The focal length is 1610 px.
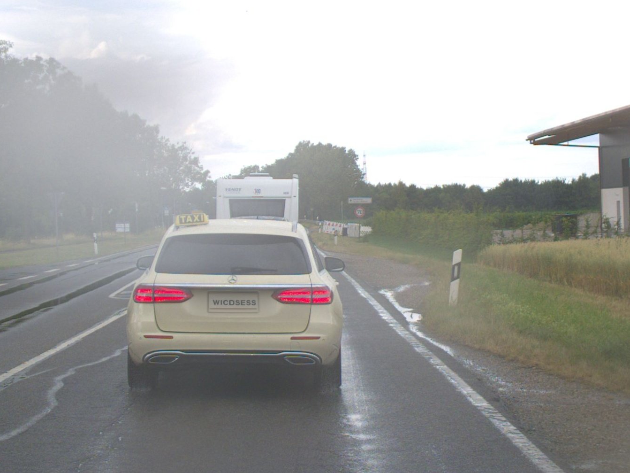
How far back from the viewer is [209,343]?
41.4 ft

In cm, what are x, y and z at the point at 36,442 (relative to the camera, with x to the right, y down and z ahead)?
(-186, 136, 1070)

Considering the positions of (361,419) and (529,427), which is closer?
(529,427)

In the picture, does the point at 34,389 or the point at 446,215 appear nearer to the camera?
the point at 34,389

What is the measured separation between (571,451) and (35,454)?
11.6 ft

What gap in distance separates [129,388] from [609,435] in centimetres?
371

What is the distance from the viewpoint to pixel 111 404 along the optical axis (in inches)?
504

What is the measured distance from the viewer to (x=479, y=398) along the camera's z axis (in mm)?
13233

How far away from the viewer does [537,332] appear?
1874cm

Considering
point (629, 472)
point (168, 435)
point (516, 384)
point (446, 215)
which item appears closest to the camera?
point (629, 472)

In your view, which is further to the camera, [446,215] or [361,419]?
[446,215]

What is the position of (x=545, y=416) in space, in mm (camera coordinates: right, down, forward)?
(1807, 1404, 12645)

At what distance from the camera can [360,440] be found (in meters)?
11.0

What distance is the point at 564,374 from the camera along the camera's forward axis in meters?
15.2

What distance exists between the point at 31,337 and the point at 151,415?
788cm

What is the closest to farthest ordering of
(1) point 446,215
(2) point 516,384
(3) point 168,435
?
1. (3) point 168,435
2. (2) point 516,384
3. (1) point 446,215

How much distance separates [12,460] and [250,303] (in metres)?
3.33

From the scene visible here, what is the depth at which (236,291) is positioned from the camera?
1245 cm

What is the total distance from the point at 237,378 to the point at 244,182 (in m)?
31.4

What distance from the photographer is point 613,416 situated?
12.5 metres

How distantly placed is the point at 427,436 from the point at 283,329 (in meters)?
2.01

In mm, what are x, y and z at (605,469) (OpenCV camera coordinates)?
(1825, 1453, 10137)

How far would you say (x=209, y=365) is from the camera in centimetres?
1272
